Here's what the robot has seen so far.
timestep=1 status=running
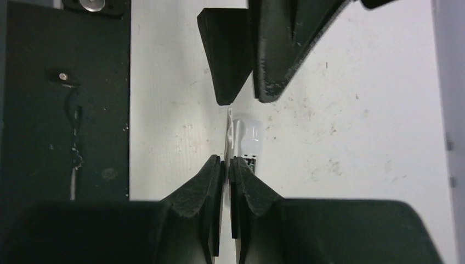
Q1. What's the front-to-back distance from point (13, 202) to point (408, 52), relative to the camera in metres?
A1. I'd say 0.292 m.

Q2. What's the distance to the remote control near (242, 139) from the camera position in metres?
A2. Depth: 0.353 m.

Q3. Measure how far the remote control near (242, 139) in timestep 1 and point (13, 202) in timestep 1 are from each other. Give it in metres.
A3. About 0.284 m, straight-line.

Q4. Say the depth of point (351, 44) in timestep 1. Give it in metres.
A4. 0.486 m, roughly.

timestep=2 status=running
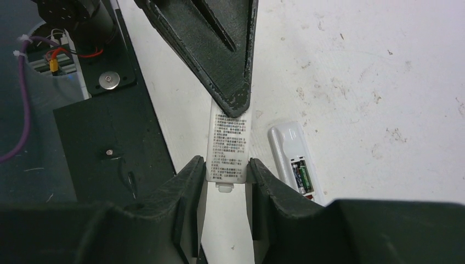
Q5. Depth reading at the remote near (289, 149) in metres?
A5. Close to 0.341 m.

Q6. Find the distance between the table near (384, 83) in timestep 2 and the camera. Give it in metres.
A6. The depth is 0.408 m.

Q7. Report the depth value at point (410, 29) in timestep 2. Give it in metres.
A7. The camera is 0.441 m from point (410, 29) in timestep 2.

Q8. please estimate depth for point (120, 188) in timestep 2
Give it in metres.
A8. Around 0.324 m.

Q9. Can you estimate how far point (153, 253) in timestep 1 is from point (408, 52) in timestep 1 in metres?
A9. Approximately 0.706 m.

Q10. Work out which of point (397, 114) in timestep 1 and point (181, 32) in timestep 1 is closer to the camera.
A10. Point (181, 32) in timestep 1, by the look of it.

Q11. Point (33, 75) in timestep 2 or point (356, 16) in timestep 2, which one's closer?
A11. Point (33, 75) in timestep 2 is closer.

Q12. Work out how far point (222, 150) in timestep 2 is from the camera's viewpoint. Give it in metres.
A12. Point (222, 150) in timestep 2 sits about 0.132 m away.

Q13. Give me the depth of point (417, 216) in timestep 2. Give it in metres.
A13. Point (417, 216) in timestep 2 sits about 0.033 m away.

